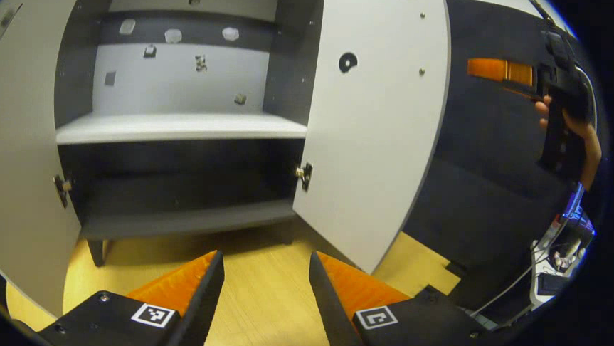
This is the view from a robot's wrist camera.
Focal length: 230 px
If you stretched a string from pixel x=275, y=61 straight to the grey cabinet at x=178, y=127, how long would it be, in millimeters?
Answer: Approximately 369 mm.
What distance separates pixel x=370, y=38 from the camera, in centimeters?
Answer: That's 27.7 cm.
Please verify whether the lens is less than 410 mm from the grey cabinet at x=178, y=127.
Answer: yes
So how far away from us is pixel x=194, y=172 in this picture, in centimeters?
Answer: That's 53.5 cm.
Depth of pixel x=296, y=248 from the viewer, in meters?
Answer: Pixel x=296, y=248 sits about 0.516 m away.
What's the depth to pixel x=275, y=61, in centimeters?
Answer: It's about 54.4 cm away.
